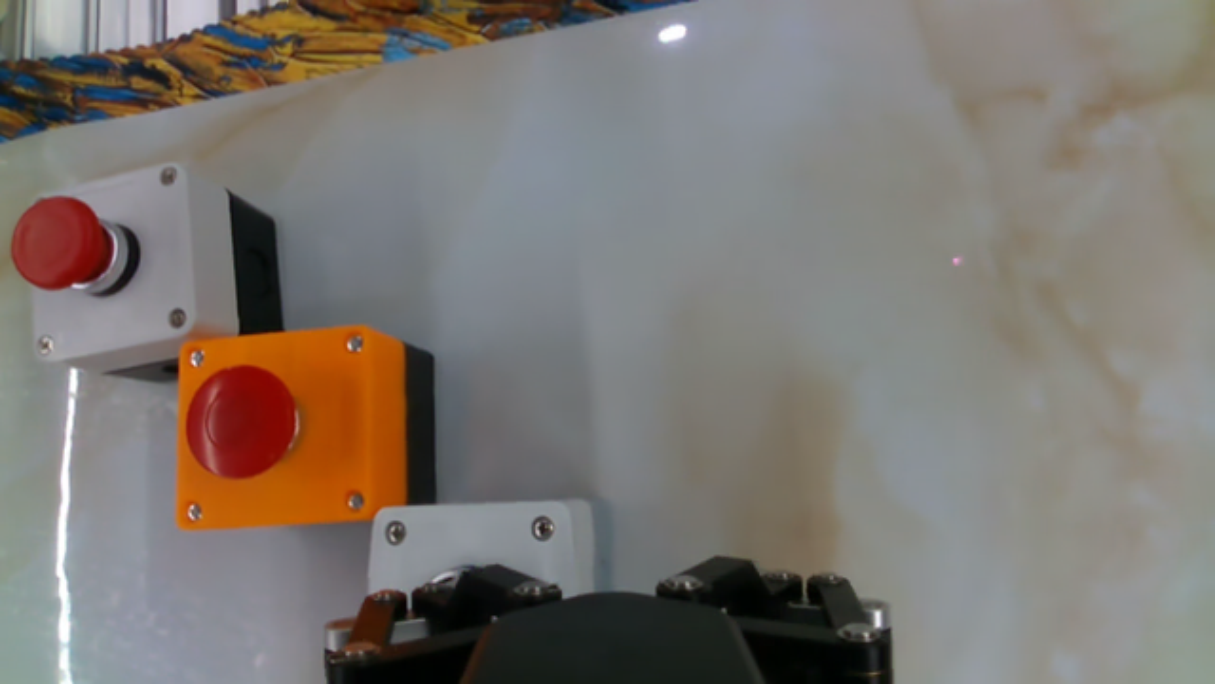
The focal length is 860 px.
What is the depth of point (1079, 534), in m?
0.33
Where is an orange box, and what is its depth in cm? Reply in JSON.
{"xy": [306, 405], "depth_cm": 32.1}
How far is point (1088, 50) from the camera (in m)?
0.35
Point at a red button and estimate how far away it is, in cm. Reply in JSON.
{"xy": [242, 405], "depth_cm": 30.4}
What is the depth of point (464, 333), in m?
0.39
